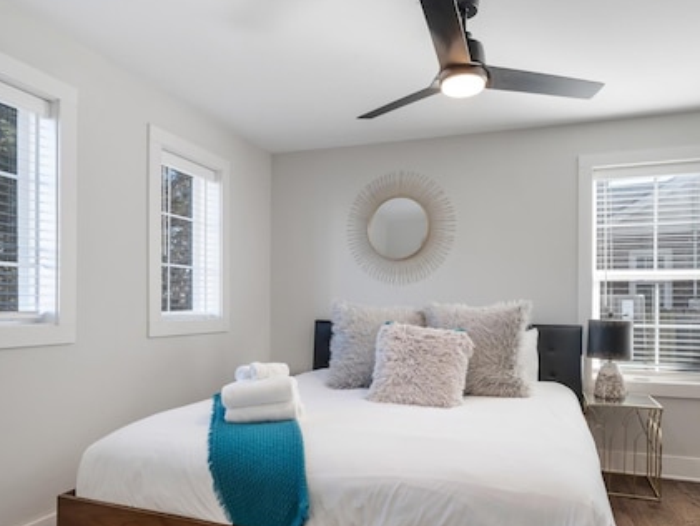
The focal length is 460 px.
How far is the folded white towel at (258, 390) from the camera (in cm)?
179.3
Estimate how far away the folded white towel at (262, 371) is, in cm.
211.5
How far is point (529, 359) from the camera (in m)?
2.85
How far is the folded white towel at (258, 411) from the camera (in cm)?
177.6
